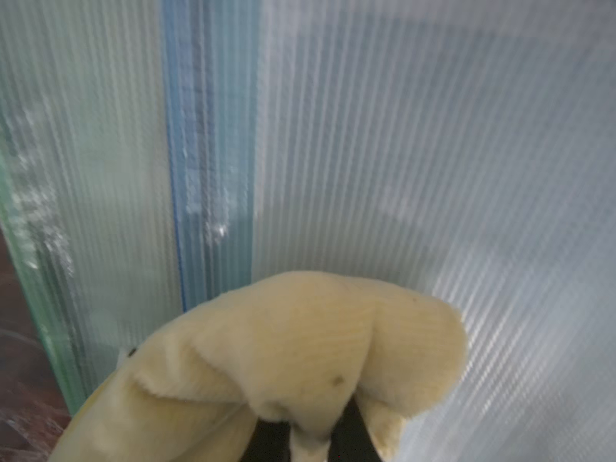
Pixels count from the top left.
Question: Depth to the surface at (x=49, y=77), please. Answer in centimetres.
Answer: 9.5

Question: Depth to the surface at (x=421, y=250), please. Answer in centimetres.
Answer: 9.6

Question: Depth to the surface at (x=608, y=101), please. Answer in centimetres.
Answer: 7.1

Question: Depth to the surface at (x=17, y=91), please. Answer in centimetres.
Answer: 9.8

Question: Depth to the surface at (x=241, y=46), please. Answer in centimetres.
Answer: 8.1

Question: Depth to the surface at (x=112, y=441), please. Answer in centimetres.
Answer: 8.2

